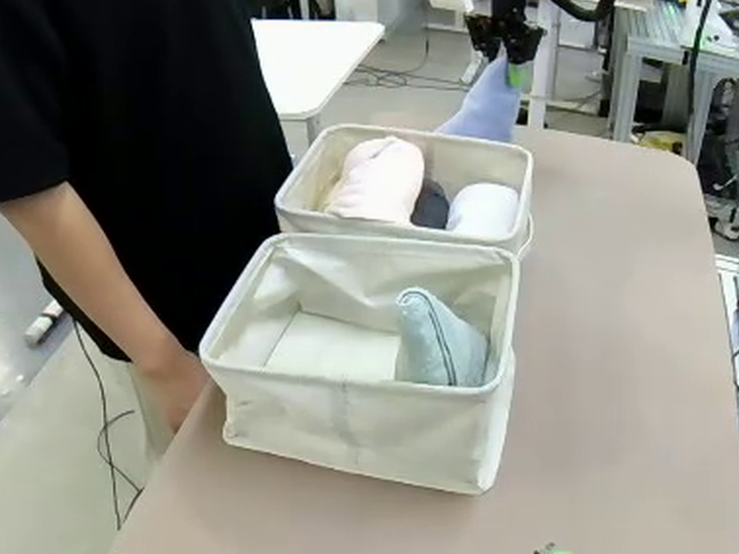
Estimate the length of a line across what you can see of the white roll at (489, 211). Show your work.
Real size ≈ 8.5 cm
Opposite edges: (451, 206), (517, 215)
Apparent size = sqrt((517 - 451)^2 + (215 - 206)^2) = 67 px
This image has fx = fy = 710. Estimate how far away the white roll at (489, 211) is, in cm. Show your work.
Distance from the camera = focal length * real size / apparent size = 710 * 8.5 / 67 = 90.1 cm
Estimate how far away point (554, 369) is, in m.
0.769
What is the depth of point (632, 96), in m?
2.133
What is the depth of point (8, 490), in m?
1.803
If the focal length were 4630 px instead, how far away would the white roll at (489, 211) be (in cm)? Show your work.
Distance from the camera = focal length * real size / apparent size = 4630 * 8.5 / 67 = 587.4 cm
